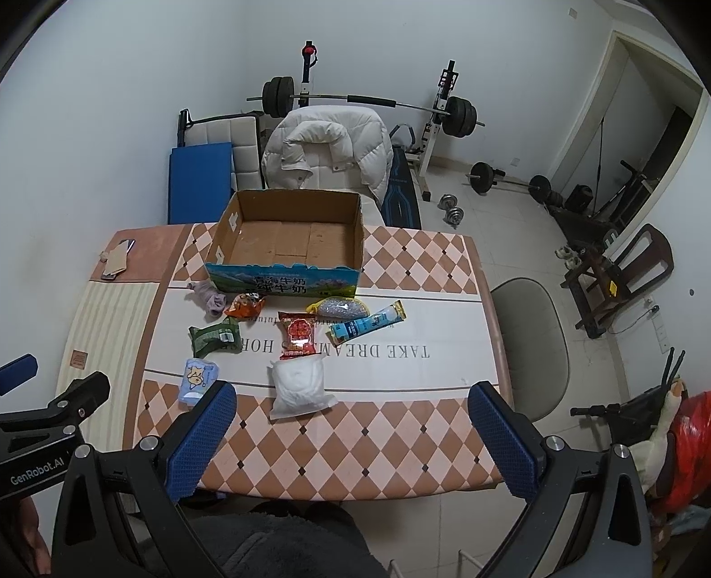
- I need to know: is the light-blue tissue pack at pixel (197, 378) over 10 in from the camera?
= Yes
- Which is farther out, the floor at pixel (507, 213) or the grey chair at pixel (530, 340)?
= floor
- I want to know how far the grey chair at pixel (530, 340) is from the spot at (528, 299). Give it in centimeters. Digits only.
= 10.4
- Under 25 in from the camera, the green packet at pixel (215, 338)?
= Yes
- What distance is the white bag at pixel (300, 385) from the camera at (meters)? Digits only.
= 0.463
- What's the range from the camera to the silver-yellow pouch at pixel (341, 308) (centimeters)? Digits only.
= 58.3
